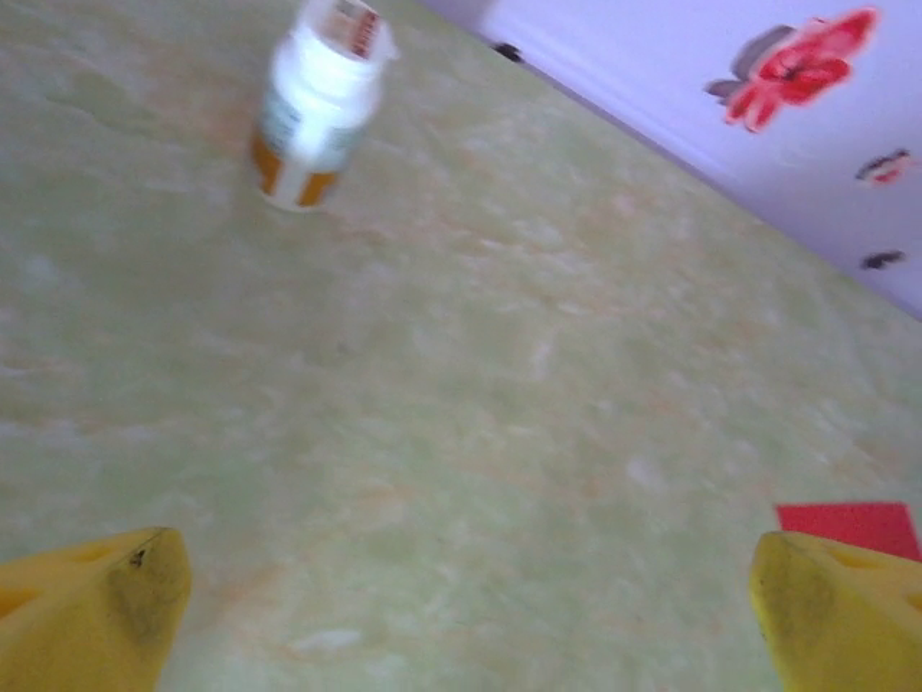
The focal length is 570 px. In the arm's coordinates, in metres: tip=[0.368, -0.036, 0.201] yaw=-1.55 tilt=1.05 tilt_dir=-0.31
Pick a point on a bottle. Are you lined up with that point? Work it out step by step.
Bottle: at (319, 108)
Spot straight below the gripper: (258, 577)
Gap right in the image: about -0.021 m, after correcting for the viewing angle (in raw pixels, the point is right of the landing spot)
Gap up in the image: about 0.185 m
Image right, in the arm's axes = (cos(yaw), sin(yaw)) = (cos(-1.55), sin(-1.55)) = (0.021, -1.000)
Image up, in the arm's axes = (-sin(yaw), cos(yaw)) = (1.000, 0.021)
Move = gap right * image right + gap up * image up = -0.021 * (0.021, -1.000) + 0.185 * (1.000, 0.021) = (0.185, 0.025) m
Target = tip + move = (0.368, -0.036) + (0.185, 0.025) = (0.553, -0.011) m
Length of the move = sqrt(0.185^2 + 0.025^2) = 0.187 m
Lined up (within 0.02 m)? 0.187 >= 0.02, so no
